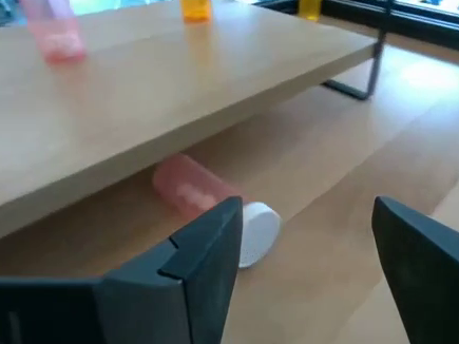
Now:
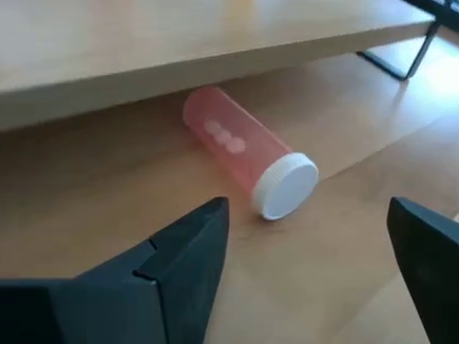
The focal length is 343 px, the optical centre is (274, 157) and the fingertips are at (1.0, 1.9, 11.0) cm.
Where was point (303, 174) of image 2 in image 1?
[262, 222]
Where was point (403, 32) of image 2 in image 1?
[350, 60]
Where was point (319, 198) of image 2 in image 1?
[288, 238]
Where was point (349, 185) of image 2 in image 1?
[318, 216]
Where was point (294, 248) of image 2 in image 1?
[270, 290]
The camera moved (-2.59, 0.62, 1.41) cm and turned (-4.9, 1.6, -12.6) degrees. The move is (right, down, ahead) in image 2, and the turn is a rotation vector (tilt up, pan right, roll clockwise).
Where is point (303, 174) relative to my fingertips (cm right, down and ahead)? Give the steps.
Same point in image 1: (262, 222)
Lens distortion: small
Without the rotation = (262, 222) rotated by (4.9, -1.6, 12.6) degrees = (242, 187)
Disparity in x = 242 - 303 = -61 px
Pixels from centre = 242 - 274 = -32 px
Depth = (focal length × move right - pixels from centre × move ahead) / disparity = (343 × (-2.59) - (-32) × 1.41) / (-61) = (-888.37 - (-45.12)) / (-61) = -843.25 / (-61) = 13.8 cm
Right of the camera = (x - centre x) × depth / focal length = (303 - 274) × 13.8 / 343 = 1.2 cm
Down from the camera = (y - centre y) × depth / focal length = (174 - 157) × 13.8 / 343 = 0.7 cm
Offset = (right, down, depth) - fingertips = (1.2, 0.7, 13.8) - (1.0, 1.9, 11.0) = (0.2, -1.2, 2.8) cm
Between the fingers? no
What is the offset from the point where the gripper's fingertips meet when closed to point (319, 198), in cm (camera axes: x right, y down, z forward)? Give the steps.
Same point in image 1: (288, 238)
Lens distortion: small
Without the rotation = (288, 238) rotated by (4.9, -1.6, 12.6) degrees = (264, 208)
Disparity in x = 264 - 319 = -55 px
Pixels from centre = 264 - 274 = -10 px
Depth = (focal length × move right - pixels from centre × move ahead) / disparity = (343 × (-2.59) - (-10) × 1.41) / (-55) = (-888.37 - (-14.1)) / (-55) = -874.27 / (-55) = 15.9 cm
Right of the camera = (x - centre x) × depth / focal length = (319 - 274) × 15.9 / 343 = 2.1 cm
Down from the camera = (y - centre y) × depth / focal length = (198 - 157) × 15.9 / 343 = 1.9 cm
Offset = (right, down, depth) - fingertips = (2.1, 1.9, 15.9) - (1.0, 1.9, 11.0) = (1.1, 0.0, 4.9) cm
Between the fingers? no
